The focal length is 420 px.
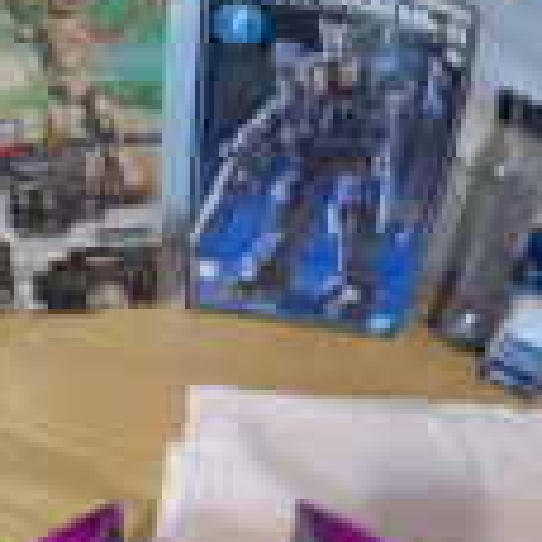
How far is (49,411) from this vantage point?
240mm

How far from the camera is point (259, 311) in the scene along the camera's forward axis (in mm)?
366

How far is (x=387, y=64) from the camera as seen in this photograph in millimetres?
256

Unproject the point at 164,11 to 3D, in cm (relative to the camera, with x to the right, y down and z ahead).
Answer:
(-6.9, -20.4, 26.5)

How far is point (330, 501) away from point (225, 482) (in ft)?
0.200

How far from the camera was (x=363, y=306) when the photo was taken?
36.1cm

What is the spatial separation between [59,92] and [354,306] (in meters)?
0.298

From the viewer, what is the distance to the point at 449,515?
0.205 metres

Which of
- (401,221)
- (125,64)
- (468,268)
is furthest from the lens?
(468,268)

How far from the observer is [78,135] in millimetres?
284

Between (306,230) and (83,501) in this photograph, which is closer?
(83,501)

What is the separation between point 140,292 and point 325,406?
0.618 feet

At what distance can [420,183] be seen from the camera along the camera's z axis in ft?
0.991

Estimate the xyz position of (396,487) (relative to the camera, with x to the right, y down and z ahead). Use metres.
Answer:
(0.082, 0.126, 0.222)

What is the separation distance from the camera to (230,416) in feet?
0.833

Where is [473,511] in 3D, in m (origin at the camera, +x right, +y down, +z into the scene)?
(0.137, 0.142, 0.209)

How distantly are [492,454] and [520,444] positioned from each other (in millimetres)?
39

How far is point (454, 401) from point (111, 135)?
1.139 ft

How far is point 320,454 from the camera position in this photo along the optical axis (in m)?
0.237

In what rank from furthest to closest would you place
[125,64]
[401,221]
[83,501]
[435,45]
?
[401,221], [125,64], [435,45], [83,501]

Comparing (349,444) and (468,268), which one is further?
(468,268)

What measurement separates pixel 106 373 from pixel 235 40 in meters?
0.256

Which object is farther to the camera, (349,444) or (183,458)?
(349,444)
